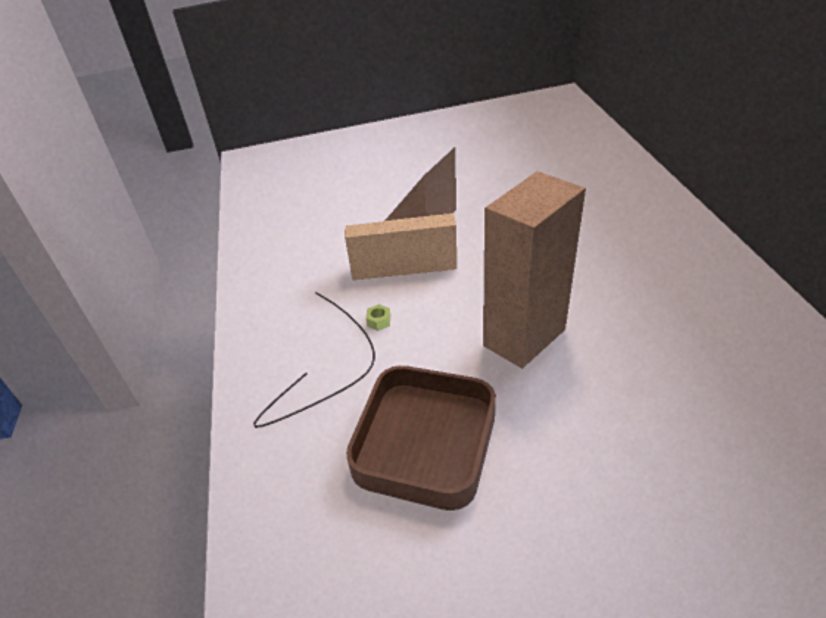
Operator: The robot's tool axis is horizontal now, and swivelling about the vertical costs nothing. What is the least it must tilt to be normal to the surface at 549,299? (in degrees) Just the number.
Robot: 0
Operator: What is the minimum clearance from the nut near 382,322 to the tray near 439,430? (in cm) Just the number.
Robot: 12
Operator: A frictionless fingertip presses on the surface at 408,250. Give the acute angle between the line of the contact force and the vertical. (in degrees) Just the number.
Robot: 90
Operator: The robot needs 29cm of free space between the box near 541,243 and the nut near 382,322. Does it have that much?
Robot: no
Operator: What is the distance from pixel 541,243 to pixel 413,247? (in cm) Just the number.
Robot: 33
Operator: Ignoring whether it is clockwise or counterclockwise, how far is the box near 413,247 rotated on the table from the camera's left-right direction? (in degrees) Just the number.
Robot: 4
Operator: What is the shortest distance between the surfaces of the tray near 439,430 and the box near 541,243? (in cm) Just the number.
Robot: 8
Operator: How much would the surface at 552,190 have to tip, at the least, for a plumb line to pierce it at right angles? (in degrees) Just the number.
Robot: 0
